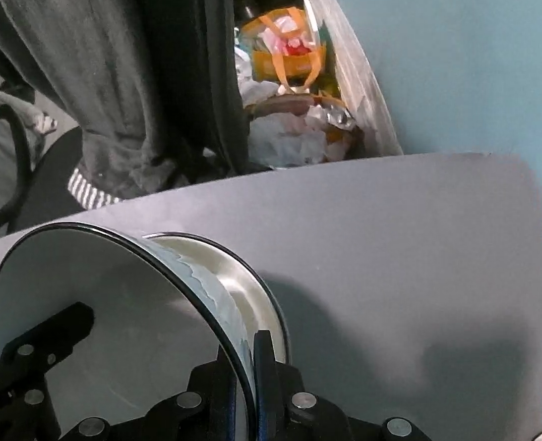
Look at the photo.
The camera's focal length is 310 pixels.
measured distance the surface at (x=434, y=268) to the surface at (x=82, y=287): 20 centimetres
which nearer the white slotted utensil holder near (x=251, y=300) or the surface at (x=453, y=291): Not in frame
